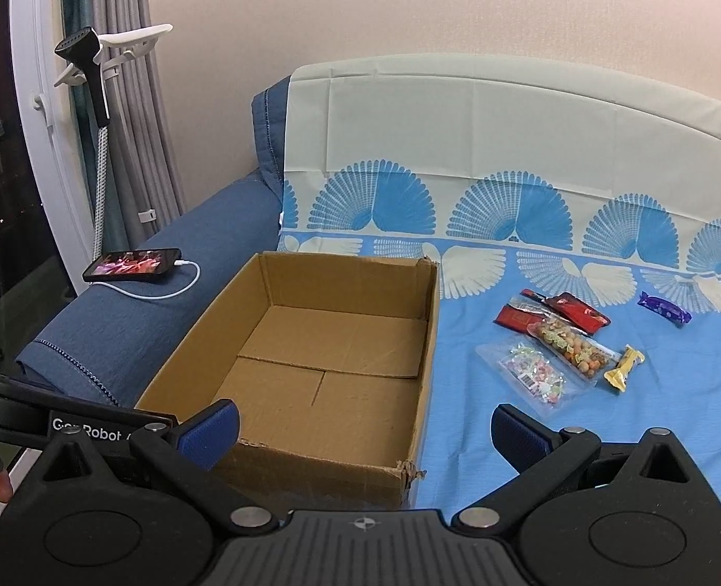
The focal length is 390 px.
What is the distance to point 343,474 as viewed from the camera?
288 mm

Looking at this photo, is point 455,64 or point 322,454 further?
point 455,64

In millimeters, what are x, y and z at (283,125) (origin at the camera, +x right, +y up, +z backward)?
(-173, 375, -801)

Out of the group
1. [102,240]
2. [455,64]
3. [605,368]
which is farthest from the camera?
[102,240]

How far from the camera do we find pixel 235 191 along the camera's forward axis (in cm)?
81.1

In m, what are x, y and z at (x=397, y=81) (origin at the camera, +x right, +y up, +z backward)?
(0.077, 0.447, -0.732)

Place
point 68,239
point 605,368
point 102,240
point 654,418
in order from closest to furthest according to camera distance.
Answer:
point 654,418 → point 605,368 → point 102,240 → point 68,239

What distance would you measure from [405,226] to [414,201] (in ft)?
0.183

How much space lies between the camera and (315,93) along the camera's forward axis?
0.774 meters

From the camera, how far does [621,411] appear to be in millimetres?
426

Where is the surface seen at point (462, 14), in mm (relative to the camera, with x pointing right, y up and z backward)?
(239, 676, -736)

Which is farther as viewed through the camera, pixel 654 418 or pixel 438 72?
pixel 438 72

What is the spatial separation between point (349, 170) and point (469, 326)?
1.375 feet

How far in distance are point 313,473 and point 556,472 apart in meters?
0.267

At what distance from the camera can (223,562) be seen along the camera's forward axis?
0.043 m

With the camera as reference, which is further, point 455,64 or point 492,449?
point 455,64

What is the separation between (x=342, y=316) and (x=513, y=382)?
280 millimetres

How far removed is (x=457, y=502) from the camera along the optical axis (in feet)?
1.179

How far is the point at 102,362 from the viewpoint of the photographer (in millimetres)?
386

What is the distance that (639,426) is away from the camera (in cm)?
39.7

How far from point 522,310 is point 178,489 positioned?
25.52 inches

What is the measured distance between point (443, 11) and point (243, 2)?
1.770 ft

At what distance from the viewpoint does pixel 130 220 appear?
3.008 ft
